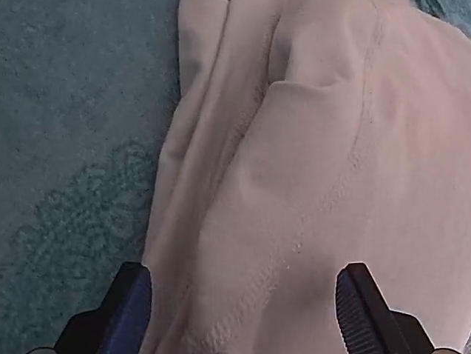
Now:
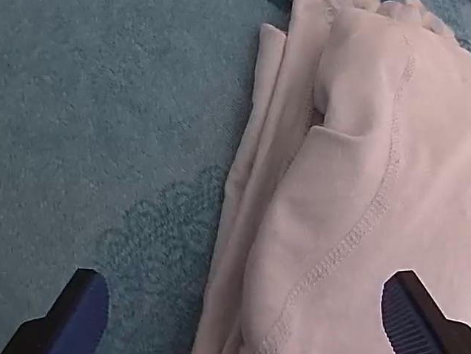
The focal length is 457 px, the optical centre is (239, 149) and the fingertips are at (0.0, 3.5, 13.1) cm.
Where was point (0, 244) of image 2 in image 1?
out of view
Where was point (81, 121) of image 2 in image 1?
out of view
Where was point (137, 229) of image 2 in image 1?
[51, 223]
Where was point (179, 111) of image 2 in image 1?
[81, 88]
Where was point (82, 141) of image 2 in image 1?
out of view
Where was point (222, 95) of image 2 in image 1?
[129, 63]
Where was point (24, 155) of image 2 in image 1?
out of view
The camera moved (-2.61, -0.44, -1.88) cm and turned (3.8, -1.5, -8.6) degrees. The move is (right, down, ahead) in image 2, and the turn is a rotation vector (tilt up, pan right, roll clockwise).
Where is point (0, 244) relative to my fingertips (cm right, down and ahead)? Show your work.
Same point in image 1: out of view, so can't triangulate
Depth by eye ≈ 13.6 cm
Right of the camera ≈ -8.0 cm
Down from the camera ≈ 3.2 cm
Offset = (right, down, depth) - fingertips = (-8.0, 3.2, 13.6) - (0.0, 3.5, 13.1) = (-8.0, -0.3, 0.5) cm
Would closing now pinch that exact spot? no
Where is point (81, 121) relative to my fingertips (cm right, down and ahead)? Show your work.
Same point in image 1: out of view, so can't triangulate
Depth by eye ≈ 15.8 cm
Right of the camera ≈ -5.7 cm
Down from the camera ≈ -1.0 cm
Offset = (right, down, depth) - fingertips = (-5.7, -1.0, 15.8) - (0.0, 3.5, 13.1) = (-5.7, -4.5, 2.7) cm
Would closing now pinch that exact spot? no
